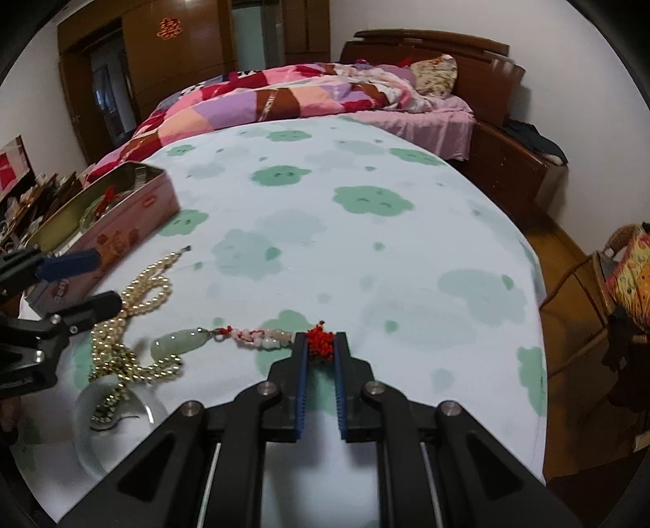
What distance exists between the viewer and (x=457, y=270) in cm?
15.0

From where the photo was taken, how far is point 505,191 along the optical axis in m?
1.01

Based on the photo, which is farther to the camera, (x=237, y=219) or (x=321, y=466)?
(x=237, y=219)

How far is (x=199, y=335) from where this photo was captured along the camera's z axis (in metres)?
0.14

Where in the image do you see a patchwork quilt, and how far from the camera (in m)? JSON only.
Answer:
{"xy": [284, 98], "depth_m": 0.804}

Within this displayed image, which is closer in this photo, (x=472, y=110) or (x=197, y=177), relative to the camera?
(x=197, y=177)

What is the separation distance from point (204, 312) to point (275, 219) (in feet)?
0.32

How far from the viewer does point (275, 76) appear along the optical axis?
93.6 cm

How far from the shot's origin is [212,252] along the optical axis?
182 mm

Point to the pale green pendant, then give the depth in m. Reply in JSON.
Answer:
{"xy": [179, 341], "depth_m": 0.133}

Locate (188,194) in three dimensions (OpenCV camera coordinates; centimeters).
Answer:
(-14.6, -9.5, 24.5)

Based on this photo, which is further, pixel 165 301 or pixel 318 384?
pixel 165 301

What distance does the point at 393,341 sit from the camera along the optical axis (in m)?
0.12

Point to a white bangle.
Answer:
(98,423)

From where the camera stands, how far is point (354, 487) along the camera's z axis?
0.256 ft

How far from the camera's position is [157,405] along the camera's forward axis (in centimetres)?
10.5

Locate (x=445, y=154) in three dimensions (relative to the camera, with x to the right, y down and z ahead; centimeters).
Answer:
(70.5, -67.5, 111.4)

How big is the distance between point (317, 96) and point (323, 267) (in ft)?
3.39

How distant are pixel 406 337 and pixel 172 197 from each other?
0.801 feet

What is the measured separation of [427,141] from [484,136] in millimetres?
405
